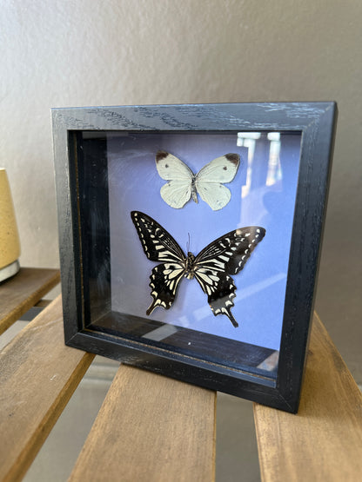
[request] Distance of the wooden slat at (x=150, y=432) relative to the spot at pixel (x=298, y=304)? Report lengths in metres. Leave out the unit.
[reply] 0.098
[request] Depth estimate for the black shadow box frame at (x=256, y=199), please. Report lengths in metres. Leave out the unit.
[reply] 0.240
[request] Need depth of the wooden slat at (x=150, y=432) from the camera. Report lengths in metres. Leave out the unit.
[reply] 0.228
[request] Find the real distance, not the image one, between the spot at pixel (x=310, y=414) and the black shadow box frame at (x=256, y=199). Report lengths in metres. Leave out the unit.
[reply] 0.116
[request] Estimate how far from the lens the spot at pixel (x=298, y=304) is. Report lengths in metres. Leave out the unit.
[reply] 0.225
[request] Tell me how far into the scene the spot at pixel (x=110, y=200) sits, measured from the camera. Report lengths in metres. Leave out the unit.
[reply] 0.280
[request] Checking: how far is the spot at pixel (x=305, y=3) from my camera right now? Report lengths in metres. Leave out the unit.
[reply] 0.331
